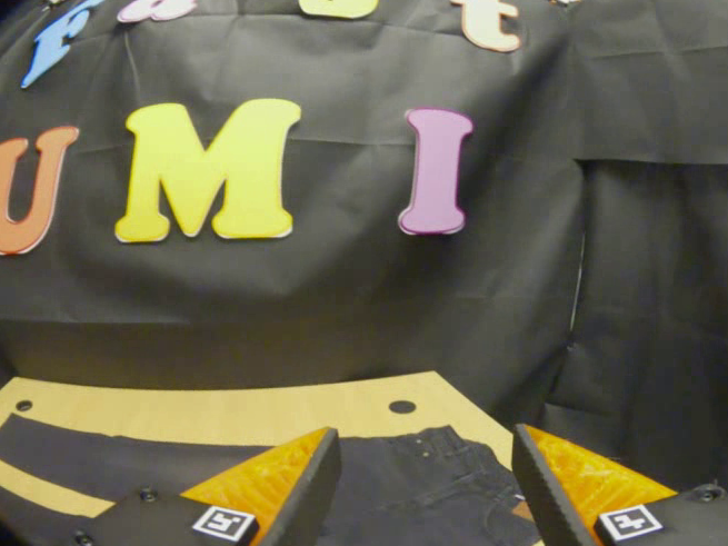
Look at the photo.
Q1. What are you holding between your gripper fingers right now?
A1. Nothing, the gripper is empty.

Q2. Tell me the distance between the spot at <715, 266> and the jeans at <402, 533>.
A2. approximately 84.6 centimeters

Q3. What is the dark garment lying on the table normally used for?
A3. It is normally worn on the legs as clothing.

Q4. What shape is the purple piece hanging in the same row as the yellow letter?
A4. It is shaped like a capital letter I.

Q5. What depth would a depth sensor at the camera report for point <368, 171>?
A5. approximately 66.8 centimeters

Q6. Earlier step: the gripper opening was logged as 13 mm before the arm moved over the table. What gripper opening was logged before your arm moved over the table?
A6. The logged gripper opening was 13 mm.

